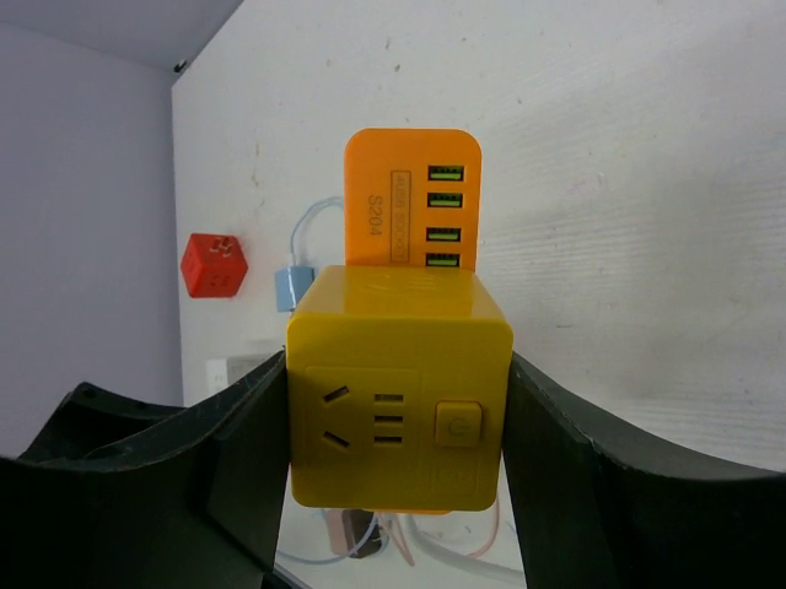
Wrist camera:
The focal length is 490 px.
If this photo were converted to a disparity image with closer points shown lighter, which would be darker, the orange USB plug block located at (410, 178) or the cube located at (214, 266)?
the cube

Is the sign of range_to(the orange USB plug block located at (410, 178)) minus range_to(the cube located at (214, 266)) negative or positive?
negative

Someone faces the lens and wants the cube located at (214, 266). Starting from the orange USB plug block located at (410, 178), which way should they reach, their right or left?
right

If this photo were rotated a quarter turn clockwise, would the orange USB plug block located at (410, 178) end up below or above the cube located at (214, 266)?
below

